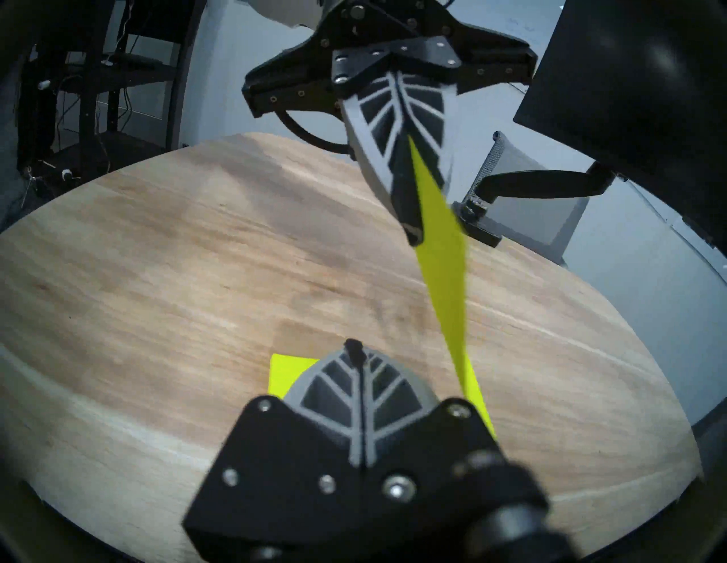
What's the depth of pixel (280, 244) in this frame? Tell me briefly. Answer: Pixel (280, 244) sits 9.6in from the camera.
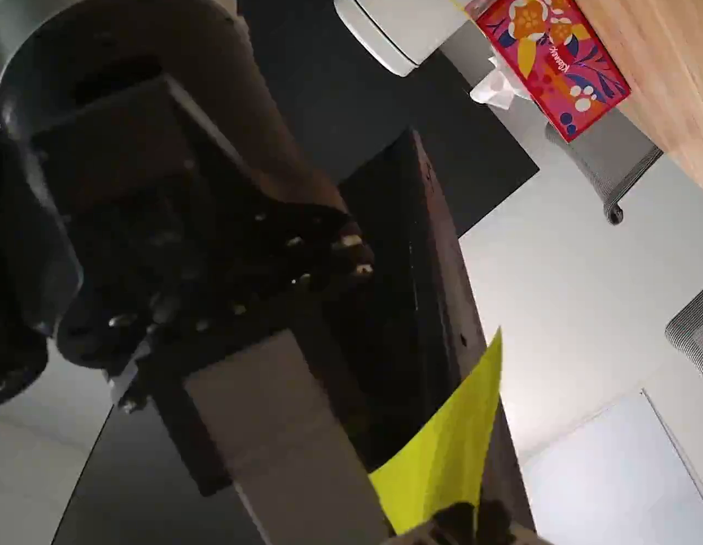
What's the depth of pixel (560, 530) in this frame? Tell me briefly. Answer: Pixel (560, 530) sits 93.6in from the camera.
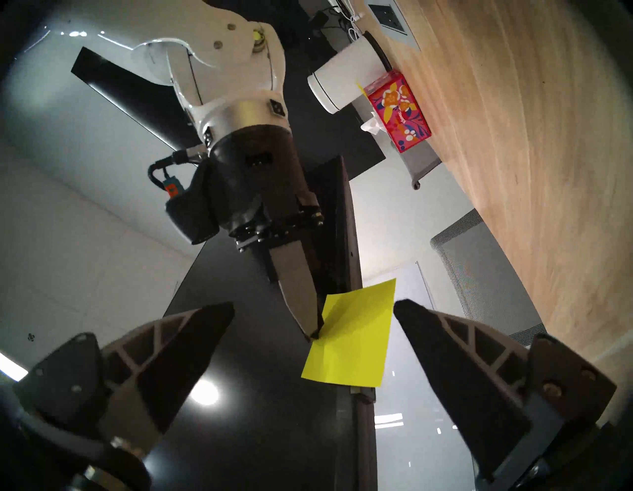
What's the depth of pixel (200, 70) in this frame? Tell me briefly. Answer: Pixel (200, 70) sits 6.7in from the camera.
